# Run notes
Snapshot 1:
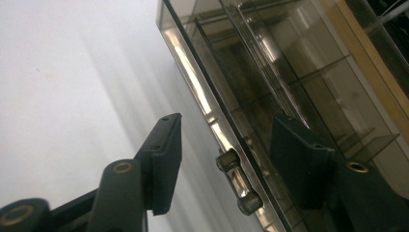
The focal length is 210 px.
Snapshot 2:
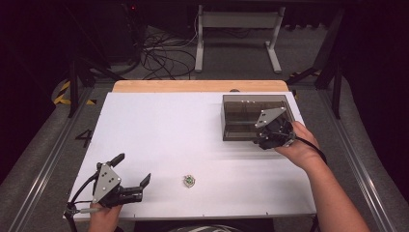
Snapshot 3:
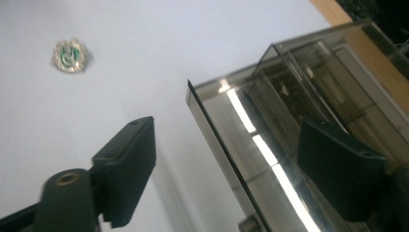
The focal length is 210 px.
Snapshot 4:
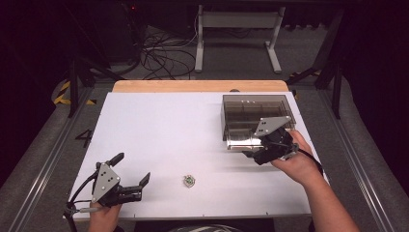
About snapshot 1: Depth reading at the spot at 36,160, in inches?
6.4 inches
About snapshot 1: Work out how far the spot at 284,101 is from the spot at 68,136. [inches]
6.7 inches
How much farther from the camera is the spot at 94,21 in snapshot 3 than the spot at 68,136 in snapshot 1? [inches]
3.7 inches
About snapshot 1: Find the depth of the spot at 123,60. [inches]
8.0 inches
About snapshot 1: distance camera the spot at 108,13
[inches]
8.4 inches
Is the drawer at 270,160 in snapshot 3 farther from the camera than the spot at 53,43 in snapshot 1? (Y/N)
Y
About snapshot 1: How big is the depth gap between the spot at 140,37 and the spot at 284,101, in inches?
4.3 inches
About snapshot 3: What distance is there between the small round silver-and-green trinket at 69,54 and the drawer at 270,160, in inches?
9.8 inches
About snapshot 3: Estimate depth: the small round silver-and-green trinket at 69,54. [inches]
9.0 inches
